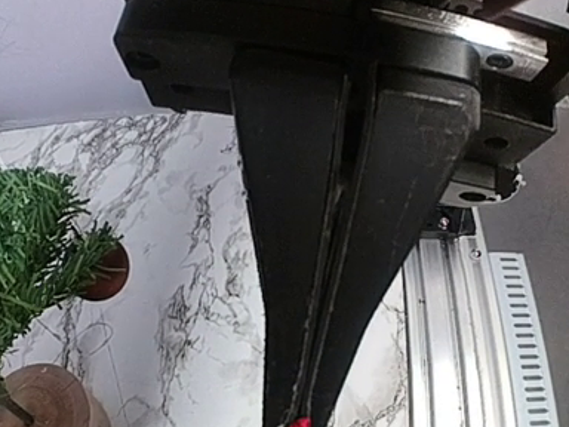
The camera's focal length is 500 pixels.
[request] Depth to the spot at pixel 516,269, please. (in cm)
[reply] 46.0 cm
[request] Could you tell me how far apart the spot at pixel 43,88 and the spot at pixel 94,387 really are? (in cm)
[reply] 57.7 cm
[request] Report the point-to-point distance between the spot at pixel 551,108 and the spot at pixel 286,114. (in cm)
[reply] 6.7 cm
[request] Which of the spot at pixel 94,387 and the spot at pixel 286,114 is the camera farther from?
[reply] The spot at pixel 94,387
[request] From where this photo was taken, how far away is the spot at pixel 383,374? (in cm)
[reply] 39.5 cm
